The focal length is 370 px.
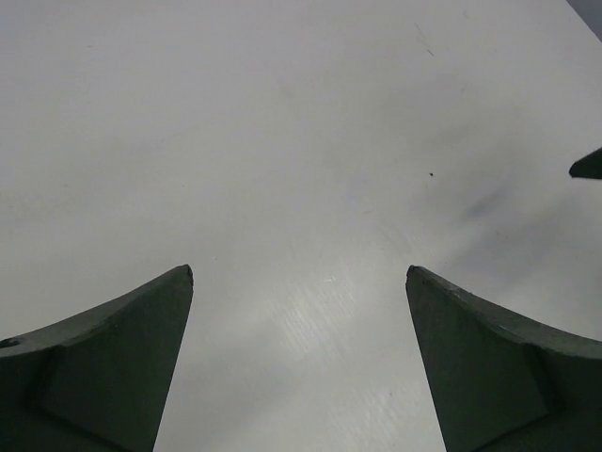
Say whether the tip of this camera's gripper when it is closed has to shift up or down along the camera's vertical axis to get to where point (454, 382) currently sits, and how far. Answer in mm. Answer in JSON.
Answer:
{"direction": "down", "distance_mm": 25}

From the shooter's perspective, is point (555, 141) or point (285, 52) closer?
point (285, 52)

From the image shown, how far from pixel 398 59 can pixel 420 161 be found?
0.485ft

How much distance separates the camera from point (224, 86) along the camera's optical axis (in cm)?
42.2

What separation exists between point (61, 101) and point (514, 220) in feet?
1.733

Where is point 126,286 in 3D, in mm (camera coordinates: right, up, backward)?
(-165, -51, -342)

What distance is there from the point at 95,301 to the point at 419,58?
18.97 inches

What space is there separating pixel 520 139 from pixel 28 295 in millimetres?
585

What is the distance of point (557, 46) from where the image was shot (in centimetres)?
55.1

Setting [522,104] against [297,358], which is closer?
[297,358]

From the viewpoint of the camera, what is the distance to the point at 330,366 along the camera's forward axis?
35.8 centimetres

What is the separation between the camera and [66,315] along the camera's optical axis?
1.070ft

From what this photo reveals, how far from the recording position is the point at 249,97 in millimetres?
424

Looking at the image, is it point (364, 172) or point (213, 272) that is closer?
point (213, 272)

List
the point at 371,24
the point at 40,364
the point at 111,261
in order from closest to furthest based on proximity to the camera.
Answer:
the point at 40,364 < the point at 111,261 < the point at 371,24

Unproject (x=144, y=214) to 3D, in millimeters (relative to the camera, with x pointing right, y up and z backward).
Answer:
(-158, 18, -364)

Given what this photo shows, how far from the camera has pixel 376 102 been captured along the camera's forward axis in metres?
0.457

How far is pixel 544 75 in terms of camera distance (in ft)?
1.735

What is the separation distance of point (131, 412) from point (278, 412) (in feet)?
0.886

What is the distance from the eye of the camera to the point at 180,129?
396 mm

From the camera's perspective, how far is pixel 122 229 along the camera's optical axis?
1.168 ft

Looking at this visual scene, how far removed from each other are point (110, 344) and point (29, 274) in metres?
0.316

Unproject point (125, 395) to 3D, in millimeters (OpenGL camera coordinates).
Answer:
(-46, -42, -93)

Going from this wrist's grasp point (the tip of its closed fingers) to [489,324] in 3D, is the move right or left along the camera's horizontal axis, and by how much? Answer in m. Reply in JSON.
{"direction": "right", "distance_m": 0.046}

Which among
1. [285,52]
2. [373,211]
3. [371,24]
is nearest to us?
[373,211]

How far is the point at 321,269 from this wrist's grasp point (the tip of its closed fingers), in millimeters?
236

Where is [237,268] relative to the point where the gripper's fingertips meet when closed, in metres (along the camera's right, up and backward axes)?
(-0.064, -0.019, -0.218)
